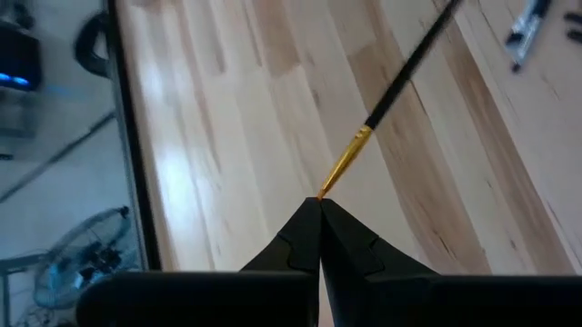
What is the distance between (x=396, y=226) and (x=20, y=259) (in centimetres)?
350.5

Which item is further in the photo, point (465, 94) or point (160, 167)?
point (160, 167)

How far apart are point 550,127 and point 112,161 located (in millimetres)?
2398

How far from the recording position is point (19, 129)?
299.2 cm

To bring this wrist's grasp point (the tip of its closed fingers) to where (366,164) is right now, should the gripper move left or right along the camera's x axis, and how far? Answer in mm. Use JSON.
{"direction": "right", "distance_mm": 53}

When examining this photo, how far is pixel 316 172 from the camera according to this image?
280 millimetres

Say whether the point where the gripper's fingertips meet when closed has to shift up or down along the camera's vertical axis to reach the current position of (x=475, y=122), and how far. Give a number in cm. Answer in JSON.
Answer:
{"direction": "up", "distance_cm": 5.1}

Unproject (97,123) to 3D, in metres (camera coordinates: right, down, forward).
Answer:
(-1.488, -0.328, 2.228)

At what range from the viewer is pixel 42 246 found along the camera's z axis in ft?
8.524

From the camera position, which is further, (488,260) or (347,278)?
(488,260)

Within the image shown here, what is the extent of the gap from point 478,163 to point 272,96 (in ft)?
0.653

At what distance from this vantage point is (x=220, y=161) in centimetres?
34.5

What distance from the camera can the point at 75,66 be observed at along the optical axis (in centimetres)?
246.1

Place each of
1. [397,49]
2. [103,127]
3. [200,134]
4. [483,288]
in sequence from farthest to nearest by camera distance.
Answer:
[103,127], [200,134], [397,49], [483,288]

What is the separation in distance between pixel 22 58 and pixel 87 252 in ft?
8.159

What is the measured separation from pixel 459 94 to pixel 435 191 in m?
0.075

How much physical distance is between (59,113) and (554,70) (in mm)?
3293

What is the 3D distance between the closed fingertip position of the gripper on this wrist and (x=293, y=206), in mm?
183

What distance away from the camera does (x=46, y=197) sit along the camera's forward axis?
2.614m

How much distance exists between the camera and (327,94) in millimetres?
278

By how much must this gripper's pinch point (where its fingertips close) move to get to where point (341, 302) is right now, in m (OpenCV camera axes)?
(0.002, 0.016, -0.035)

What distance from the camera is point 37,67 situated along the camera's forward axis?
9.133ft

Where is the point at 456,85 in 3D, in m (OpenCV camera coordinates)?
(0.124, -0.061, 0.223)

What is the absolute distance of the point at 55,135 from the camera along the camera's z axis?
258.3 cm

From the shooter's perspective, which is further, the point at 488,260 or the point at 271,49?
the point at 271,49

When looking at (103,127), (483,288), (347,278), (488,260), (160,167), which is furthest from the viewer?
(103,127)

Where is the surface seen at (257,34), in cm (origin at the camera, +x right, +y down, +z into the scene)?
(-3.9, -14.7, 32.6)
